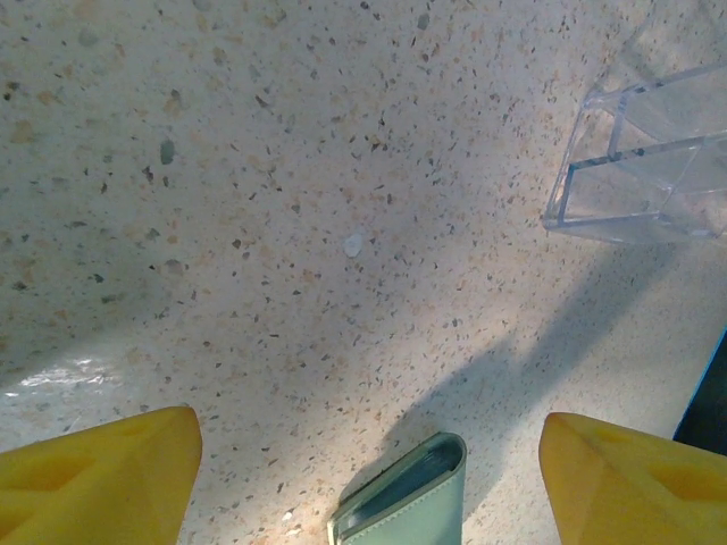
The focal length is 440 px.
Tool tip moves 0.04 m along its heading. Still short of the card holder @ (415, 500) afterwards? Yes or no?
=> Yes
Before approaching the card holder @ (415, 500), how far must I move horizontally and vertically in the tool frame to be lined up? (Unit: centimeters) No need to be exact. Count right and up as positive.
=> 2, -11
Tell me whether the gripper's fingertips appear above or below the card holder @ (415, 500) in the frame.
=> Above
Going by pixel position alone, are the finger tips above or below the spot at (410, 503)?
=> Above
